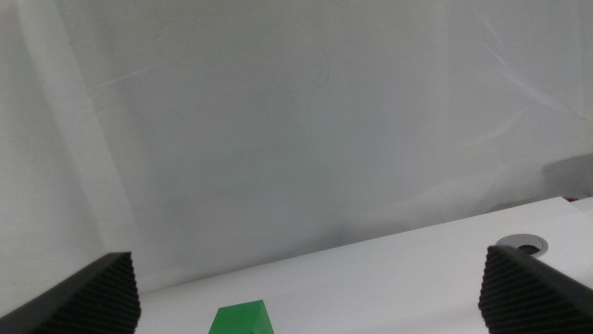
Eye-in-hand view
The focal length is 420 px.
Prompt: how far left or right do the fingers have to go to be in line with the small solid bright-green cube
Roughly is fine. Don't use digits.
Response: Six centimetres left

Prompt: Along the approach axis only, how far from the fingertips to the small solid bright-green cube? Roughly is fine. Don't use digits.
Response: Twenty-four centimetres

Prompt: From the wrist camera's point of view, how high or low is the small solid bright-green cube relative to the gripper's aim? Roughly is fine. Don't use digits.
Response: Twenty-one centimetres down

